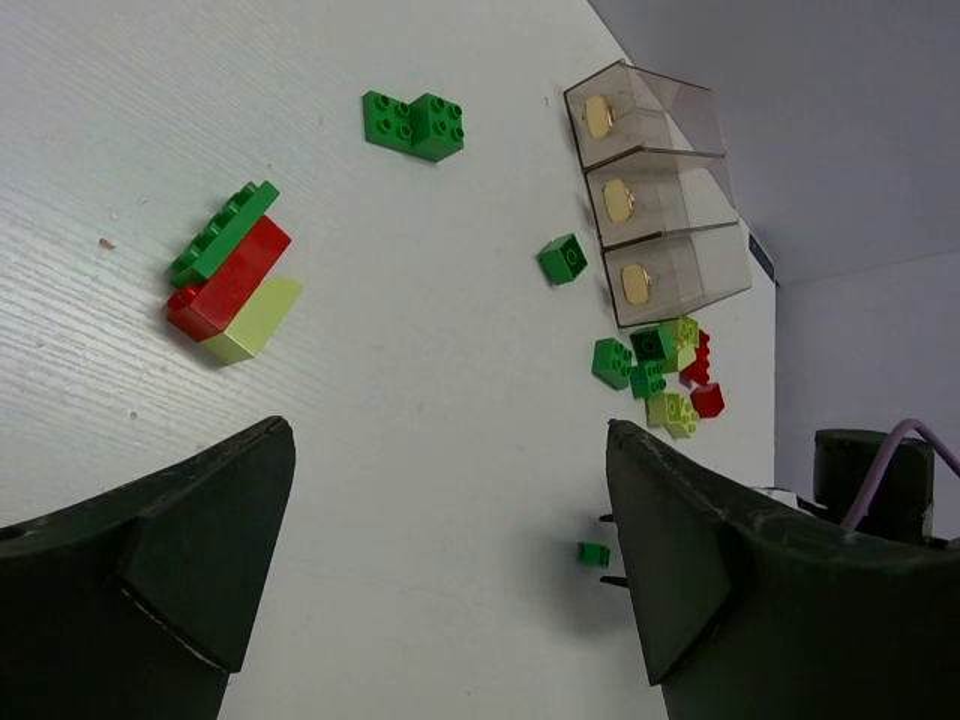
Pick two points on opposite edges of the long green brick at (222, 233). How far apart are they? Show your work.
True size ≈ 6.9 cm
Opposite edges: (176, 287), (268, 182)
Apparent size = √((268 - 176)² + (287 - 182)²) = 140 px
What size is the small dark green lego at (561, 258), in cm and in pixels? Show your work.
True size ≈ 3.5 cm
Opposite edges: (553, 241), (572, 279)
Apparent size = √((572 - 553)² + (279 - 241)²) = 42 px
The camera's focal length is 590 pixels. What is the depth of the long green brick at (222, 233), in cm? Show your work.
Depth = focal length × true size / apparent size = 590 × 6.9 / 140 = 29.1 cm
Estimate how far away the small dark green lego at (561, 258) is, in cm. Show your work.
Depth = focal length × true size / apparent size = 590 × 3.5 / 42 = 49.2 cm
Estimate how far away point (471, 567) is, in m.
0.405
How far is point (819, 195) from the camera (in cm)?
81.3
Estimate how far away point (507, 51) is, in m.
0.510
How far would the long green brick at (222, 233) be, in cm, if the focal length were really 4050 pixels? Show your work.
Depth = focal length × true size / apparent size = 4050 × 6.9 / 140 = 199.6 cm
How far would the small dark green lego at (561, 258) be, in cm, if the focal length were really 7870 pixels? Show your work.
Depth = focal length × true size / apparent size = 7870 × 3.5 / 42 = 655.8 cm
